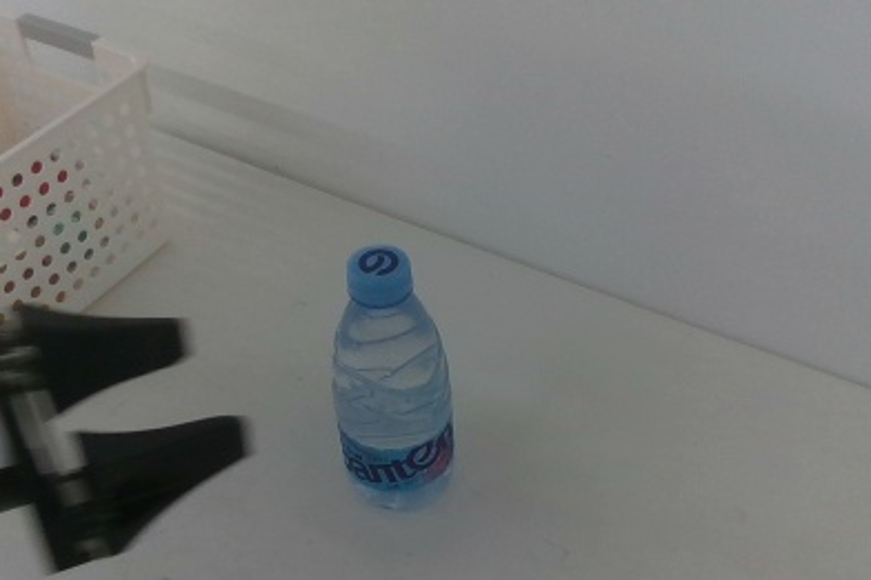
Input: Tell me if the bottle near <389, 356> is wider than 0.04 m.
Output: Yes.
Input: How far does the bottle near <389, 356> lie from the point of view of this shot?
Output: Its depth is about 501 mm.
